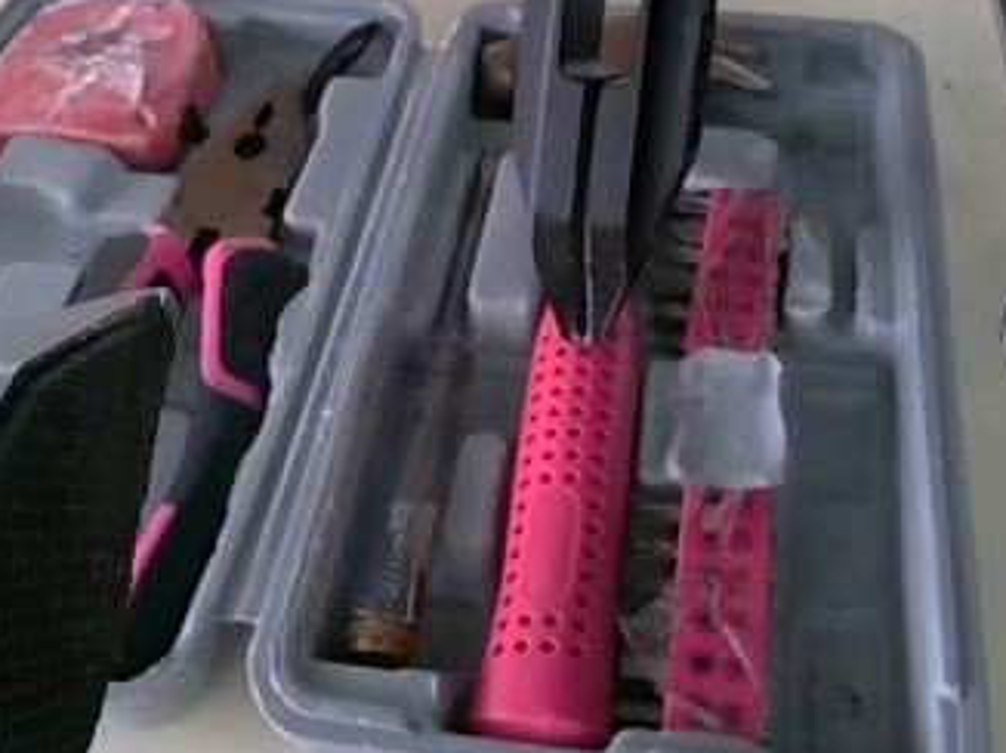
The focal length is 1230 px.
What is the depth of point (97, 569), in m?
0.083
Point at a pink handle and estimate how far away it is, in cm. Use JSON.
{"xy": [547, 668], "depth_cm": 20.2}
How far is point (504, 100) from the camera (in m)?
0.311
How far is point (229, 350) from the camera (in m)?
0.256
